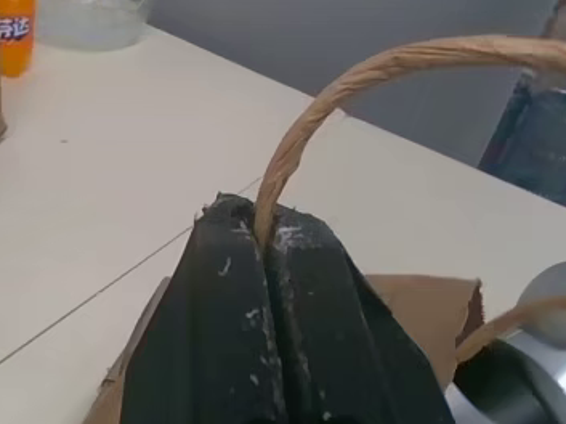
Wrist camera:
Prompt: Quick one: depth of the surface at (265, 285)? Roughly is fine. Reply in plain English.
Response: The surface at (265, 285) appears at a camera distance of 72 millimeters.

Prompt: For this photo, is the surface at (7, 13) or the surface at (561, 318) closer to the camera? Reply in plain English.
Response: In the depth comparison of the surface at (7, 13) and the surface at (561, 318), the closer one is the surface at (561, 318).

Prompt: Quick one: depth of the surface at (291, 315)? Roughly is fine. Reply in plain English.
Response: Measured from the camera, the surface at (291, 315) is 68 millimeters away.

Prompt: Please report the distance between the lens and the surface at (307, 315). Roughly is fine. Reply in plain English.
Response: The image puts the surface at (307, 315) at a depth of 68 millimeters.

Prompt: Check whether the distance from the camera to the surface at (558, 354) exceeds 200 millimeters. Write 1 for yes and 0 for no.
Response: 1

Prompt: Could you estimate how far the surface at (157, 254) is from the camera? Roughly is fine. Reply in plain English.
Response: Looking through the camera, the surface at (157, 254) is about 432 millimeters away.

